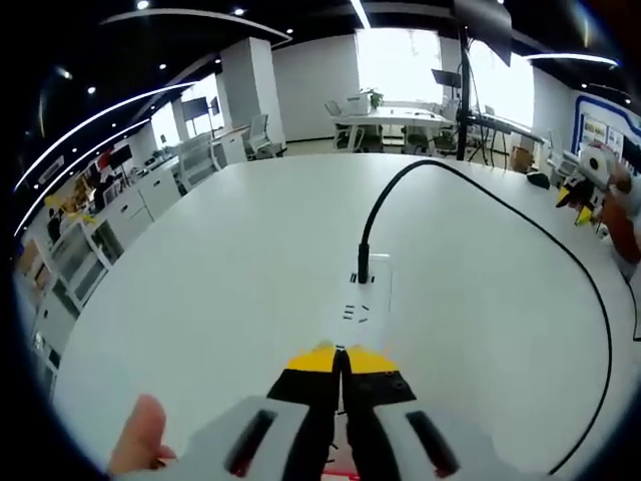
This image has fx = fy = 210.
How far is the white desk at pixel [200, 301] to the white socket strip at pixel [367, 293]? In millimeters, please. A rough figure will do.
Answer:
distance from the white desk at pixel [200, 301] to the white socket strip at pixel [367, 293] is roughly 196 millimetres
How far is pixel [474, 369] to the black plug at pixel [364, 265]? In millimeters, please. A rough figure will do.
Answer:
distance from pixel [474, 369] to the black plug at pixel [364, 265] is roughly 145 millimetres
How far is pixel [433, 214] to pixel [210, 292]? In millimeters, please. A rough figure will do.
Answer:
distance from pixel [433, 214] to pixel [210, 292] is roughly 328 millimetres
